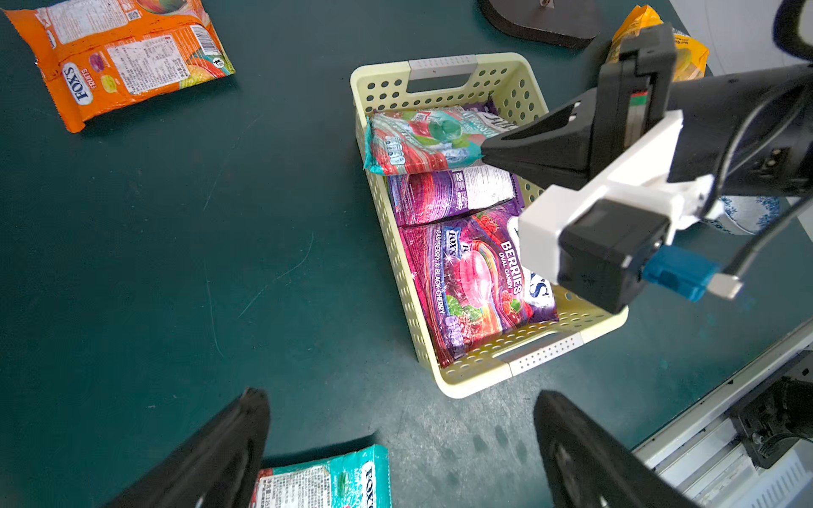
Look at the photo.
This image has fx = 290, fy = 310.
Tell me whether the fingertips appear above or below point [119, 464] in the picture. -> The fingertips appear above point [119, 464] in the picture.
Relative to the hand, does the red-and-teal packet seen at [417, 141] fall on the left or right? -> My answer: right.
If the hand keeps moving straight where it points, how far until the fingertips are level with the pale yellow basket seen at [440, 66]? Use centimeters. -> The pale yellow basket seen at [440, 66] is 28.1 cm ahead.
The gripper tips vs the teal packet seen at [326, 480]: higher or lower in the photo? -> In the photo, the gripper tips appear higher than the teal packet seen at [326, 480].
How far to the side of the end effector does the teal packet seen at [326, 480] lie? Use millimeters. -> It comes to 66 mm left.
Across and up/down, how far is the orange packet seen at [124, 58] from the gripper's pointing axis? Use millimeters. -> To center the orange packet seen at [124, 58] on the tool axis, the gripper moves 275 mm left and 117 mm up.
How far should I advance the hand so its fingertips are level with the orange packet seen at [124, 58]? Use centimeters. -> It's 26.8 cm.
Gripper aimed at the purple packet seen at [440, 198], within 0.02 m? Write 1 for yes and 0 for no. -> 0
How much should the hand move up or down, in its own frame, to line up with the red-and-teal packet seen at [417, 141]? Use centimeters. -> The TCP, moving up or down in the end effector's frame to center on the red-and-teal packet seen at [417, 141], needs to go 5.3 cm up.
